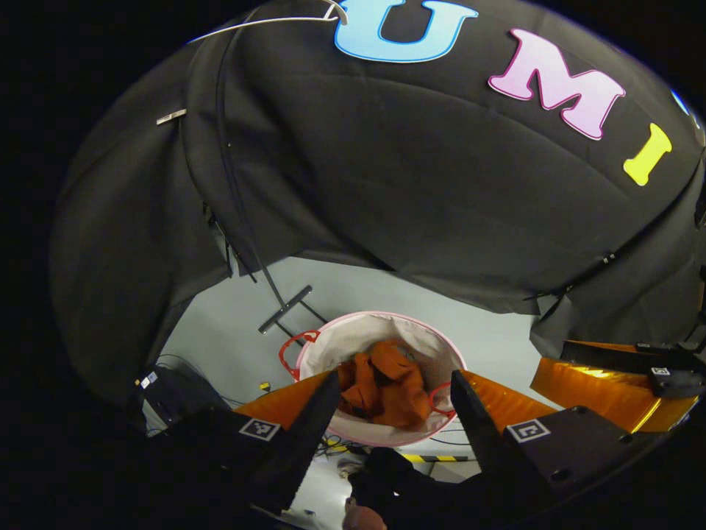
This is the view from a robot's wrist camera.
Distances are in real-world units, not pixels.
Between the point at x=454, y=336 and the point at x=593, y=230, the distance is 799 mm.
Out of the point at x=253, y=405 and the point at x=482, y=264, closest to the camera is the point at x=253, y=405.
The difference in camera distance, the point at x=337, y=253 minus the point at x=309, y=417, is 1117 mm.
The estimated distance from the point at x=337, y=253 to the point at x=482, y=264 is 710 mm.
